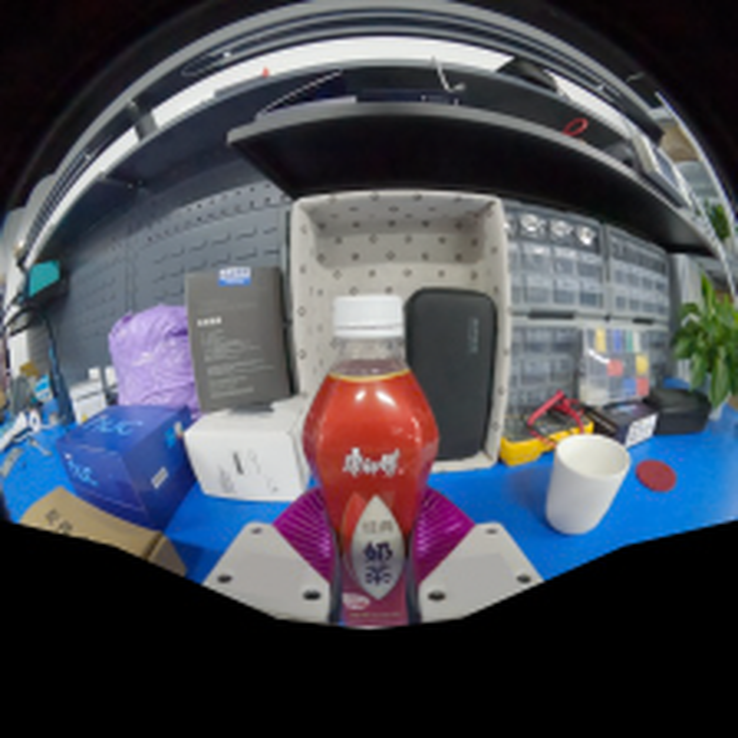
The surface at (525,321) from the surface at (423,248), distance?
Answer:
0.195 m
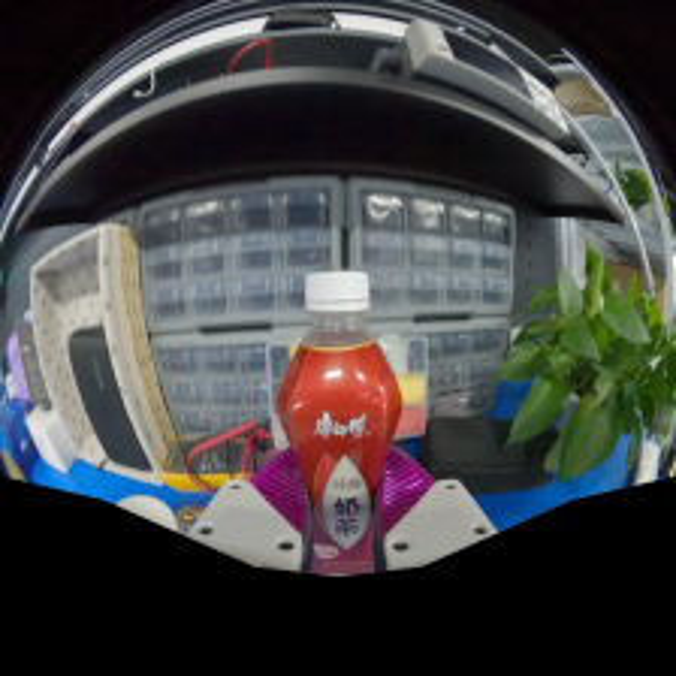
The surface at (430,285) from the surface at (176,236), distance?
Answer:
0.343 m
